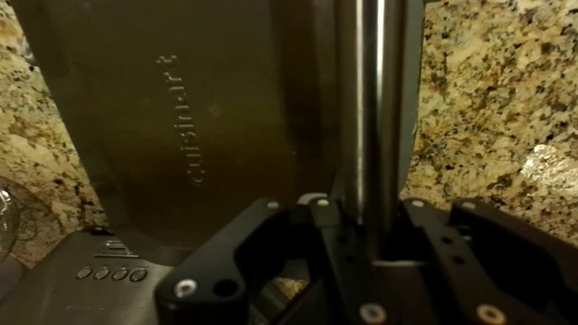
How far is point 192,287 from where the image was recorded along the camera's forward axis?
0.09 m

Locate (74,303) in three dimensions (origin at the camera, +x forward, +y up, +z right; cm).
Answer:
(37.2, -15.7, -24.2)

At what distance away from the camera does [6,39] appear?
1.225 feet

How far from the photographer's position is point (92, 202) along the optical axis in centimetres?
47.2

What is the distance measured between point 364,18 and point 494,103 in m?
0.31

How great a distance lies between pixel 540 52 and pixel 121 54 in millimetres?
364

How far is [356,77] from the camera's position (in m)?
0.10

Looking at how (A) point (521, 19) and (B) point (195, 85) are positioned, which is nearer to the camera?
(B) point (195, 85)

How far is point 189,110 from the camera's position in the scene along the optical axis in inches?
8.68

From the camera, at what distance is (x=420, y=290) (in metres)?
0.09

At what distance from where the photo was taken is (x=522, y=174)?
37.7cm

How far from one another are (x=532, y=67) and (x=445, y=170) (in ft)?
0.43

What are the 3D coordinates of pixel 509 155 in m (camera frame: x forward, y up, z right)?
(0.368, 0.009, 0.242)

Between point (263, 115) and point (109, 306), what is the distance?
301 millimetres

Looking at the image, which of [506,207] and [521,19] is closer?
[521,19]

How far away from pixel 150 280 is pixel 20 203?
0.881 ft

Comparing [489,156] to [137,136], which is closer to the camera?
[137,136]

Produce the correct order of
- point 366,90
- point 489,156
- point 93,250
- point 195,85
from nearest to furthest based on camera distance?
1. point 366,90
2. point 195,85
3. point 489,156
4. point 93,250

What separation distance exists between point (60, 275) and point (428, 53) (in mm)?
492

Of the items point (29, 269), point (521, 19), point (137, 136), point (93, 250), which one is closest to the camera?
point (137, 136)

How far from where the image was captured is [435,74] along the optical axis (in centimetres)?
33.7

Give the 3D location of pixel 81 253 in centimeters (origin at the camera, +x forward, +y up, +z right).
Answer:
(43.6, -11.9, -27.6)

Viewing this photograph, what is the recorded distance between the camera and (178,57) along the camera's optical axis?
0.20m
